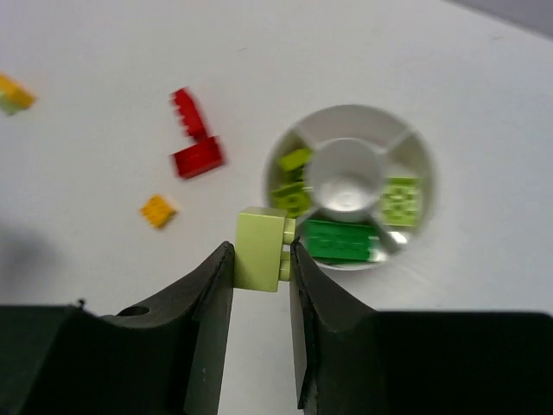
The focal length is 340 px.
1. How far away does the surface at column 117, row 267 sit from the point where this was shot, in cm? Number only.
42.9
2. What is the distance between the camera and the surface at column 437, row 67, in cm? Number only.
39.1
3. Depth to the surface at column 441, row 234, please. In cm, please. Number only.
35.6
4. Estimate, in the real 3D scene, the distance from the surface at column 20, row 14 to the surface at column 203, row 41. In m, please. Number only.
0.347
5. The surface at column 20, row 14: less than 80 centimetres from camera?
Yes
